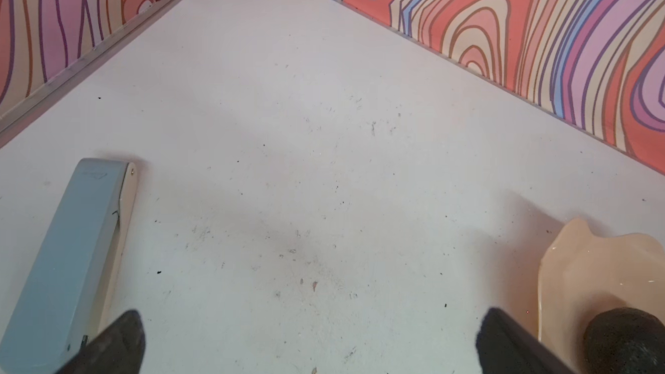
[request] Tell me how far the end effector's fingertips are from the glossy peach scalloped bowl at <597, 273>. A rough figure will do. Reply in plain English.
[reply] 418 millimeters, roughly.
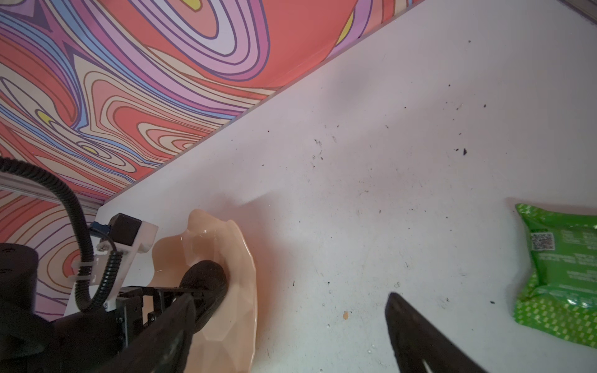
[request] Tell me how far the end effector's fingertips are from the glossy peach scalloped bowl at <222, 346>. A rough figure will do. Reply in plain English.
[reply] 253 millimeters, roughly.
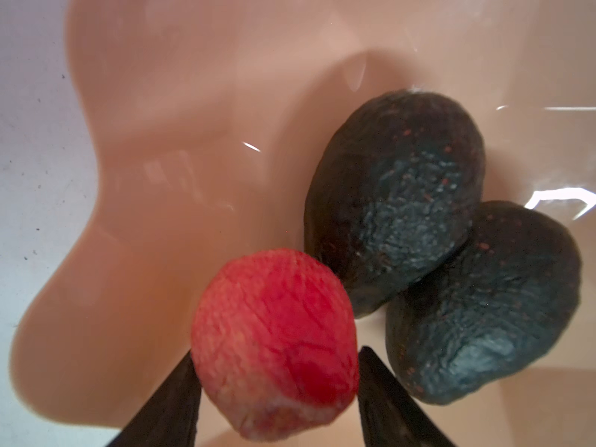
[request] Tell me how far the end effector's fingertips are from the dark pear-shaped avocado at <393, 194>. A rough figure will do. Reply in plain English.
[reply] 72 millimeters, roughly.
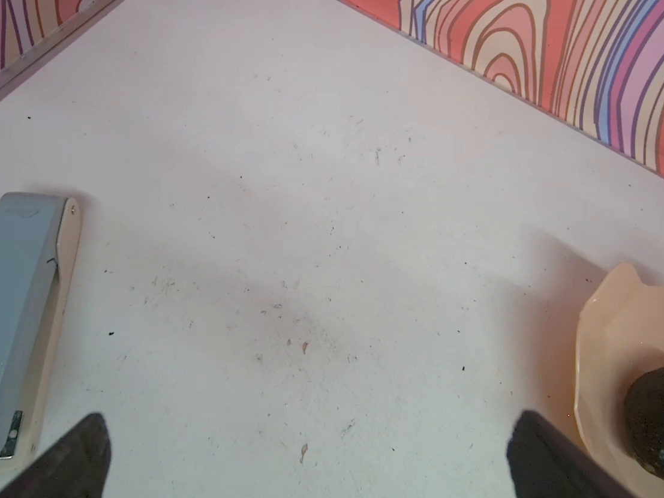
[request] Tell me how far the end effector's fingertips are from the glossy peach scalloped bowl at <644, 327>. A rough figure will do. Reply in plain English.
[reply] 406 millimeters, roughly.
